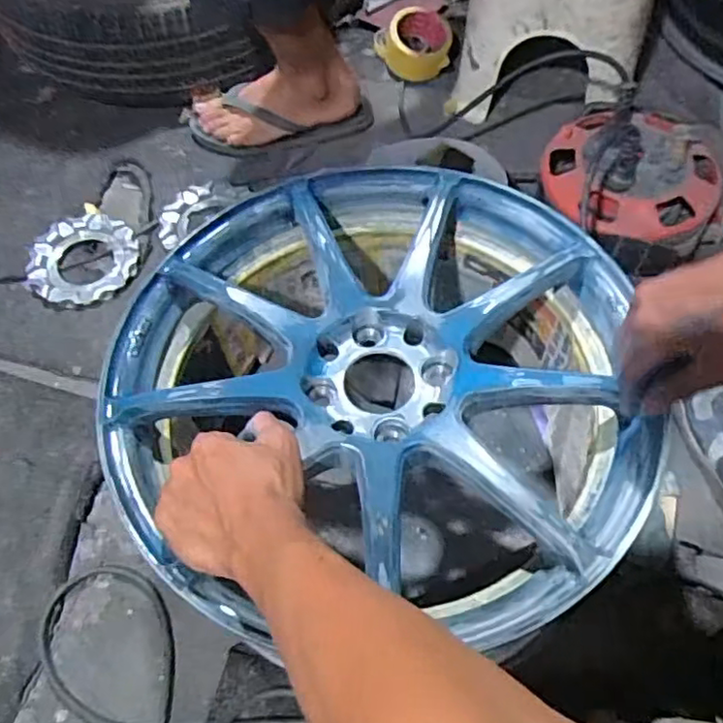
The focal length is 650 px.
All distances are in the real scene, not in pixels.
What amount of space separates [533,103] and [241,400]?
66.9cm

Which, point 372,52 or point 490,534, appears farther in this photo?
point 372,52

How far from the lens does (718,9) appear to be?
899mm

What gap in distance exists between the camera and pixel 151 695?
0.582 metres

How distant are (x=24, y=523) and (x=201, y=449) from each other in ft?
1.054

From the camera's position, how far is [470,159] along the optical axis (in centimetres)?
78.3

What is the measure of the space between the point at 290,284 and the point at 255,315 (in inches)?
6.03

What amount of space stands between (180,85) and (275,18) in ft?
0.771

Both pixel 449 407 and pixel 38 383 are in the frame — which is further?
pixel 38 383

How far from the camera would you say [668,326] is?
1.225 feet

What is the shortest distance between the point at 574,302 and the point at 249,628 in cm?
37.3

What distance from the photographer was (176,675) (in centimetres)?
59.0

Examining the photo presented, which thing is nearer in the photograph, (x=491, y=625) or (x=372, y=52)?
(x=491, y=625)

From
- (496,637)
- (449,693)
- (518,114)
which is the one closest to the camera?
(449,693)

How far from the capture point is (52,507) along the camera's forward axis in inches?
25.81

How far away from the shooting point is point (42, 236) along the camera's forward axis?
822 mm

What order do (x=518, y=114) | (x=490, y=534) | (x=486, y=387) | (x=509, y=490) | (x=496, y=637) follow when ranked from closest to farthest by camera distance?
(x=496, y=637) → (x=509, y=490) → (x=486, y=387) → (x=490, y=534) → (x=518, y=114)

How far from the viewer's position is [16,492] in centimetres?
66.1

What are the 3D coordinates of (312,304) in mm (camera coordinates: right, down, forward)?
(-54, -62, 709)

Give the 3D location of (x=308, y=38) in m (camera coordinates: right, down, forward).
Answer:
(-0.065, -0.397, 0.794)

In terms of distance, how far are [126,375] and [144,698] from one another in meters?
0.297

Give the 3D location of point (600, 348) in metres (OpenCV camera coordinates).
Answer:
(0.202, -0.011, 0.546)

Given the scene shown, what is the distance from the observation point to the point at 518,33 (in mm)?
805
